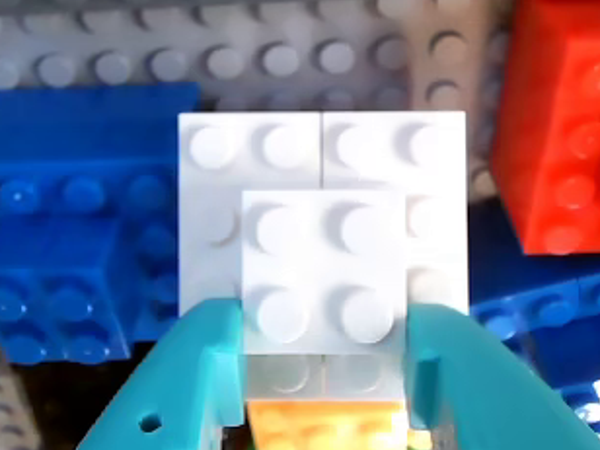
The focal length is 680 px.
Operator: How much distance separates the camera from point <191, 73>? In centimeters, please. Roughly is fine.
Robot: 10 cm
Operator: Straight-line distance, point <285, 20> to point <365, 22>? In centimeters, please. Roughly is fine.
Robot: 1 cm
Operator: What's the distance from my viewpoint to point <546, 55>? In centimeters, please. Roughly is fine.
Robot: 8 cm
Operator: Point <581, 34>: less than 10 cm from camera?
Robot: yep
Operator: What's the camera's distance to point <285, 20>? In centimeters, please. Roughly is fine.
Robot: 9 cm
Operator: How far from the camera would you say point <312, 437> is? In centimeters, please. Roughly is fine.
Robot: 10 cm
